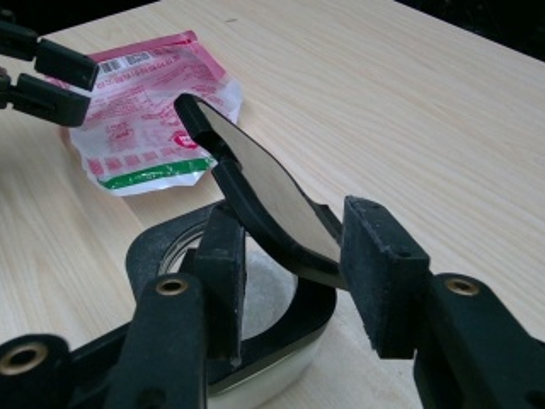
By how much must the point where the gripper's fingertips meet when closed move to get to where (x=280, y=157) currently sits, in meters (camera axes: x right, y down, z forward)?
(0.000, -0.046, 0.198)

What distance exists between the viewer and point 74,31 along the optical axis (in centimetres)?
44.5

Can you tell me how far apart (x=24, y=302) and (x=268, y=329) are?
0.578 ft

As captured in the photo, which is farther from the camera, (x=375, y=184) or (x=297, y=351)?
(x=375, y=184)

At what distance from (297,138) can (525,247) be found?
19.1cm

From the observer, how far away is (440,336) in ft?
0.21

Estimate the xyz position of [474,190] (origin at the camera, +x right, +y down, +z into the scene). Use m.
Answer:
(0.159, -0.011, 0.295)

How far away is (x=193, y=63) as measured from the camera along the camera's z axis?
0.35 meters

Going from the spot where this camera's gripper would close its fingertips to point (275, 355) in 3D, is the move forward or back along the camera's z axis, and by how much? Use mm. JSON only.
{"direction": "forward", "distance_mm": 24}

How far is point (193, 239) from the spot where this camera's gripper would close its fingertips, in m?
0.07

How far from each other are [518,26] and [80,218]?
73.81 inches

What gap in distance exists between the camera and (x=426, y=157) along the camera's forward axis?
318mm

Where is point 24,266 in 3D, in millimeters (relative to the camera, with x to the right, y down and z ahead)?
(-165, 41, 241)

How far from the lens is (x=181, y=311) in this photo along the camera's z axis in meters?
0.06

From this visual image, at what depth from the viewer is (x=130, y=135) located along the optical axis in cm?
28.9

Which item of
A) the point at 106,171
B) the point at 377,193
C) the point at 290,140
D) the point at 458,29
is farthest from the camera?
the point at 458,29

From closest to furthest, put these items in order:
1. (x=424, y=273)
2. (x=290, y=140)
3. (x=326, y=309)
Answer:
(x=424, y=273) < (x=326, y=309) < (x=290, y=140)

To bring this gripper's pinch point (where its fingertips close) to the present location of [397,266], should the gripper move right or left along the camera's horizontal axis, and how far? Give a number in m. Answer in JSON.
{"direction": "right", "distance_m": 0.019}

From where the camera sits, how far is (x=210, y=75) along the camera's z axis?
1.135 feet

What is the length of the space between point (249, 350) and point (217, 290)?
6.8 cm

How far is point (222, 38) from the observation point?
440 millimetres

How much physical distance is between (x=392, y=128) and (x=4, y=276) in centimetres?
32.6

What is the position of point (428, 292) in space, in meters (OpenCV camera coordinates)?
(0.030, 0.017, 0.072)

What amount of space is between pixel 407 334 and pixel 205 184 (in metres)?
0.23

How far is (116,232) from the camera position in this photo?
260mm

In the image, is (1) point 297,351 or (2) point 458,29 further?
(2) point 458,29

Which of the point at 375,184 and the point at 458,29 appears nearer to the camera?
the point at 375,184
